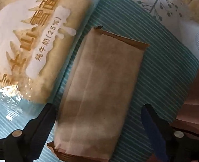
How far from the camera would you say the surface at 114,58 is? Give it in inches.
6.1 inches

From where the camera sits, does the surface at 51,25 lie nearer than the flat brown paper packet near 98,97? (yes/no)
Yes

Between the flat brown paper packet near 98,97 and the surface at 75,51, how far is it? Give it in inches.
2.3 inches

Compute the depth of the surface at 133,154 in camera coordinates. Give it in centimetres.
17.0 centimetres

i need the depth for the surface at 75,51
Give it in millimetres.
159 millimetres

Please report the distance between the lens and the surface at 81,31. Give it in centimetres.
15.8 centimetres

